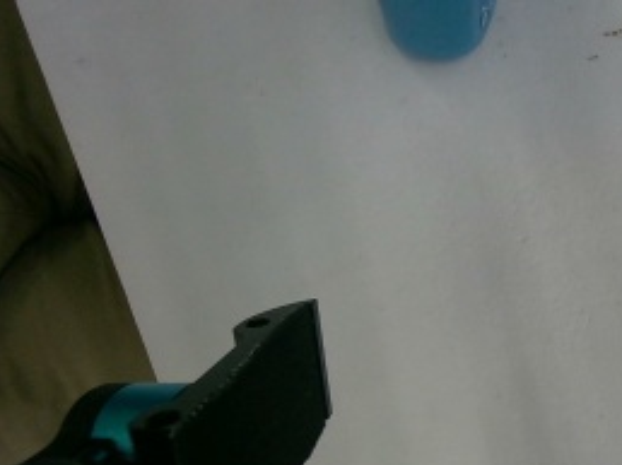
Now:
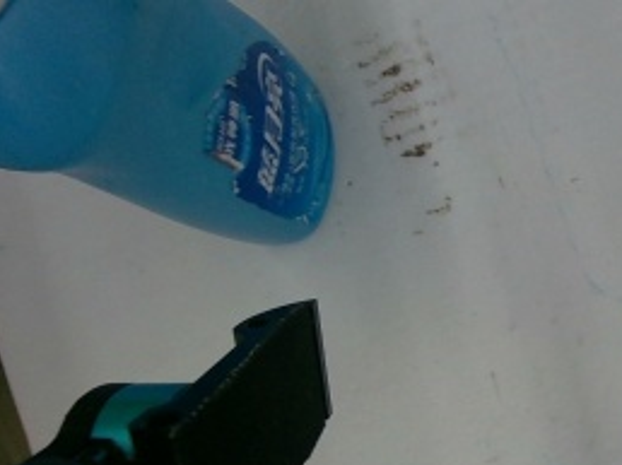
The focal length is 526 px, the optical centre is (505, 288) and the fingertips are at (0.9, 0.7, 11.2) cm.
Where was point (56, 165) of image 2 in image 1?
out of view
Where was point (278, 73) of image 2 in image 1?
out of view
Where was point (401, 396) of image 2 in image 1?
[573, 249]
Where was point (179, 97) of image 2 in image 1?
out of view
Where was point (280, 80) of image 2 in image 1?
out of view
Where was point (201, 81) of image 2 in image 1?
out of view
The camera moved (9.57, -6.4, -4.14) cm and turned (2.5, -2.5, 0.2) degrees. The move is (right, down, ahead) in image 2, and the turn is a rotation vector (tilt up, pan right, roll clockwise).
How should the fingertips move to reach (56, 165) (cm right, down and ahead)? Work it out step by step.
In image 1: out of view, so can't triangulate
Depth by eye ≈ 12.3 cm
Right of the camera = (x - centre x) * depth / focal length = (56 - 505) * 12.3 / 526 = -10.5 cm
Down from the camera = (y - centre y) * depth / focal length = (165 - 288) * 12.3 / 526 = -2.9 cm
From the fingertips = (right, down, depth) - fingertips = (-10.5, -2.9, 12.3) - (0.9, 0.7, 11.2) = (-11.4, -3.6, 1.1) cm
Would the fingertips close on that exact spot? no
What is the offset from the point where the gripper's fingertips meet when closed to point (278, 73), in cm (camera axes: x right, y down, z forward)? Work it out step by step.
In image 1: out of view, so can't triangulate
Depth by eye ≈ 20.6 cm
Right of the camera = (x - centre x) * depth / focal length = (278 - 505) * 20.6 / 526 = -8.9 cm
Down from the camera = (y - centre y) * depth / focal length = (73 - 288) * 20.6 / 526 = -8.4 cm
From the fingertips = (right, down, depth) - fingertips = (-8.9, -8.4, 20.6) - (0.9, 0.7, 11.2) = (-9.8, -9.1, 9.4) cm
Would the fingertips close on that exact spot? no
